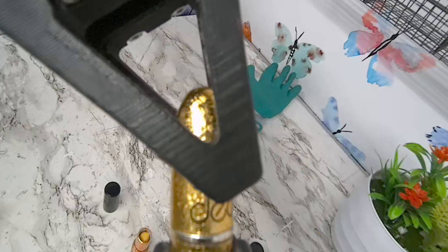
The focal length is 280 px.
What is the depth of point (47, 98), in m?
0.465
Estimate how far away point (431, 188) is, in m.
0.345
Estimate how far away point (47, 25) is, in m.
0.060
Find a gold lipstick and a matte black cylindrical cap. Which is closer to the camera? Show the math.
Gold lipstick: at (201, 220), depth ≈ 7.7 cm
Matte black cylindrical cap: at (112, 187), depth ≈ 35.6 cm
Comparison: 7.7 < 35.6
Closer: gold lipstick
